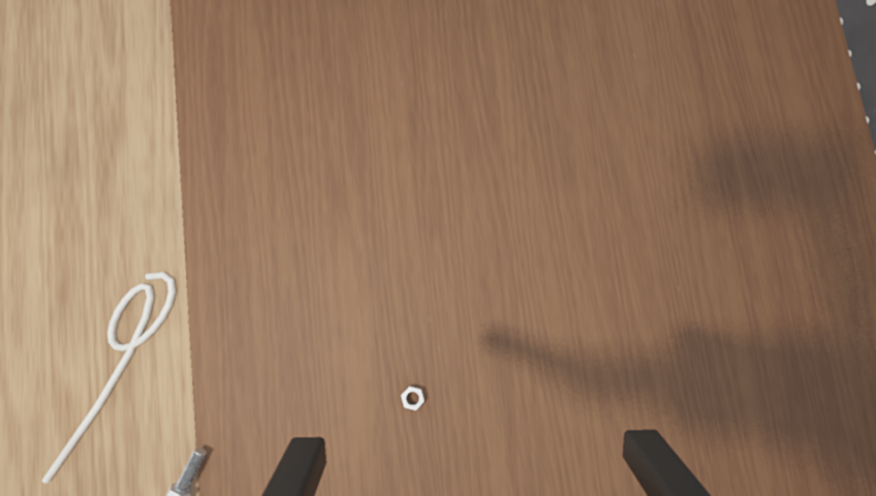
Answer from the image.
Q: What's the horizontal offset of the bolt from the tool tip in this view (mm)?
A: left: 167 mm
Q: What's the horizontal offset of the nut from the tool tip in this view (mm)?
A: left: 31 mm
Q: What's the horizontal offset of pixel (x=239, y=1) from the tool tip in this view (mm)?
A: left: 159 mm
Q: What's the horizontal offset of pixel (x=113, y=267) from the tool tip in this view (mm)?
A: left: 234 mm
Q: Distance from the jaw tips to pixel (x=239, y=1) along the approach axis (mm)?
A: 229 mm
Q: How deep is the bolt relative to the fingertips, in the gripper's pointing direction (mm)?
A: 115 mm
